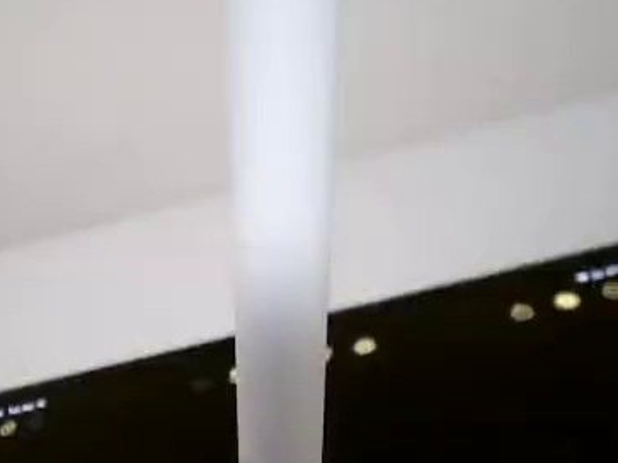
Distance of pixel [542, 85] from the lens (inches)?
Roughly 12.7in
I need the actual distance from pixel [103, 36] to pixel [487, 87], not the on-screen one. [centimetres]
Roughly 18.7cm
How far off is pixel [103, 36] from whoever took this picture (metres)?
Roughly 0.296m
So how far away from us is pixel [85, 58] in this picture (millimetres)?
Roughly 299mm
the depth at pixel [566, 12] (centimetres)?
Roughly 31.4cm
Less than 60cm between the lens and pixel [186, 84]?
Yes
